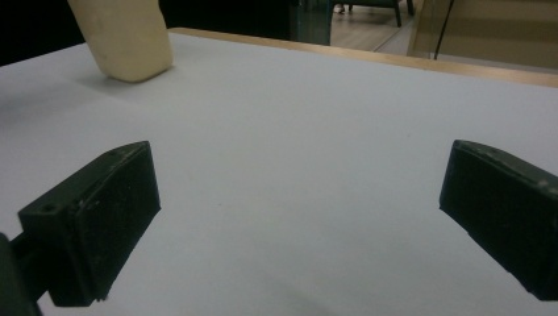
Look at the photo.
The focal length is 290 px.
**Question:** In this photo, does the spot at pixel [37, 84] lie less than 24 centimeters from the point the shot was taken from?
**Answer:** No

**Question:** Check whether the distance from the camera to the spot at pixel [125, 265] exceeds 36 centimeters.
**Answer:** No

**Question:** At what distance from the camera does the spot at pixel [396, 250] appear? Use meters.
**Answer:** It's roughly 0.163 meters from the lens.

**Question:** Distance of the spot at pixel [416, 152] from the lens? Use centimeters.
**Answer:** Maybe 23.2 centimeters.

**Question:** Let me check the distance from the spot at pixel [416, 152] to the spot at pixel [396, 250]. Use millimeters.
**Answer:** About 101 millimeters, straight-line.

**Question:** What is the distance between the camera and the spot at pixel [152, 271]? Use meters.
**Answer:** Its depth is about 0.164 meters.

